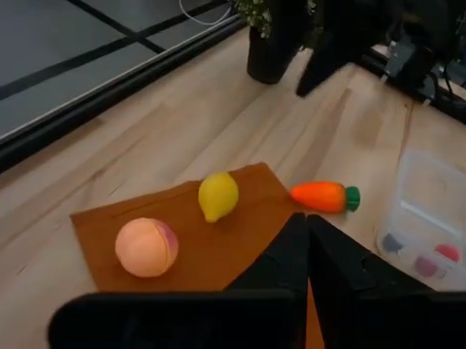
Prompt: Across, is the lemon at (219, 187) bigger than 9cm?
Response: no

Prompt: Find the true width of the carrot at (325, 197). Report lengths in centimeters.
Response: approx. 3.7cm

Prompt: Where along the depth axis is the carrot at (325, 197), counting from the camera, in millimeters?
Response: approx. 384mm

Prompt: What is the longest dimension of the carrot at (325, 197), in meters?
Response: approx. 0.087m

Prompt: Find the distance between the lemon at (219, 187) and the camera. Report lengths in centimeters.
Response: approx. 33.4cm

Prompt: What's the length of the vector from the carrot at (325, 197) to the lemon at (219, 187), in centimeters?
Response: approx. 13.0cm

